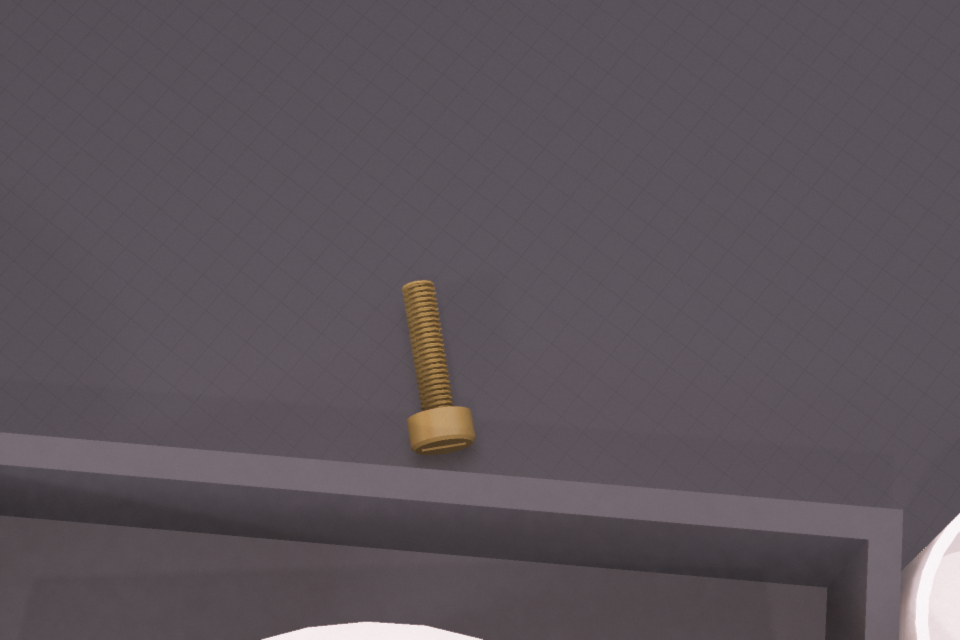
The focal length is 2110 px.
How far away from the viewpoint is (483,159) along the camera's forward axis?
64.7 centimetres

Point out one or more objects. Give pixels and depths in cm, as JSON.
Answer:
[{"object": "bolt", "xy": [433, 380], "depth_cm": 61.2}]

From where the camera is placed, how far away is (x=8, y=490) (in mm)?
576

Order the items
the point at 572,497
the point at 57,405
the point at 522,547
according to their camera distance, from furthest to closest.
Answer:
1. the point at 57,405
2. the point at 522,547
3. the point at 572,497

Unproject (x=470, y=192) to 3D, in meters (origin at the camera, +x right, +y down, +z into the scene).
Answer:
(-0.003, -0.039, 0.644)

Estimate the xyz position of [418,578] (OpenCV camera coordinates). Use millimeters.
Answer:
(-18, 74, 607)

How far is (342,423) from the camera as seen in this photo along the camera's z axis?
2.045 feet

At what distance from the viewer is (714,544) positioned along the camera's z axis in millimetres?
559

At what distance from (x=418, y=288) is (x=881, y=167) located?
0.148 meters

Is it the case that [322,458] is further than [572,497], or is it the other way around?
[322,458]

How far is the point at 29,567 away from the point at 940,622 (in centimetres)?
26.2

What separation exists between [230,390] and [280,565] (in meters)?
0.056

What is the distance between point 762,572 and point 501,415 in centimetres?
9.0

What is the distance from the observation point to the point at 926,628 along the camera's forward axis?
0.519 m

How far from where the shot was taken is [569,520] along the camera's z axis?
0.547m

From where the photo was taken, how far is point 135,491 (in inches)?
22.11

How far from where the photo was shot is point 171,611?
60.5 centimetres

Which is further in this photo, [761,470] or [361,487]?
[761,470]
